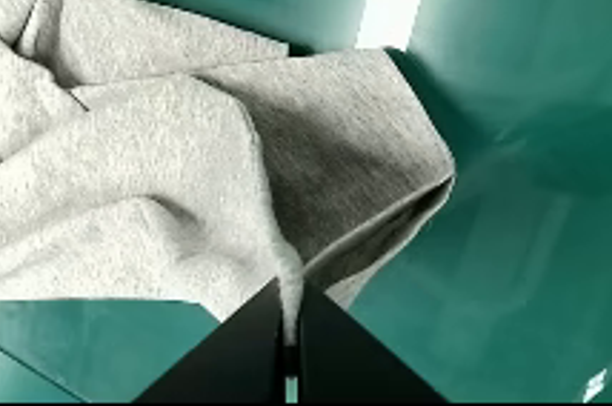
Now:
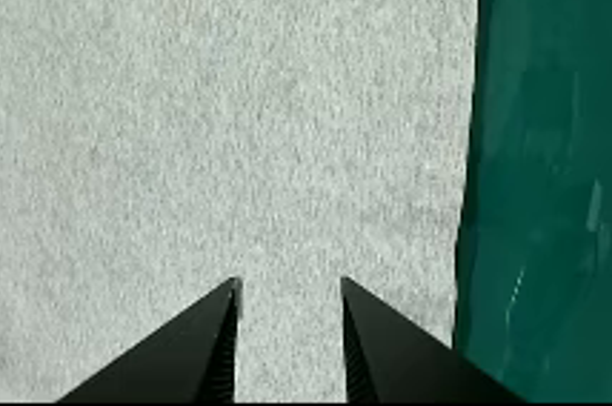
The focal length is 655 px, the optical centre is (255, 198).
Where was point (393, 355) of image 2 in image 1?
on the gripper
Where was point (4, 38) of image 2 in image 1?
out of view
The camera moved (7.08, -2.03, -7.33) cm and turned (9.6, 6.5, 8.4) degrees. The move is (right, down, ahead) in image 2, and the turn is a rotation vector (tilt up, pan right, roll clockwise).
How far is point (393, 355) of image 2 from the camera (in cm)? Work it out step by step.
In image 1: it moves with the camera, so can't triangulate
Estimated depth ≈ 12.1 cm
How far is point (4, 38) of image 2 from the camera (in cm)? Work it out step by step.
In image 1: out of view, so can't triangulate
Estimated depth ≈ 35.4 cm
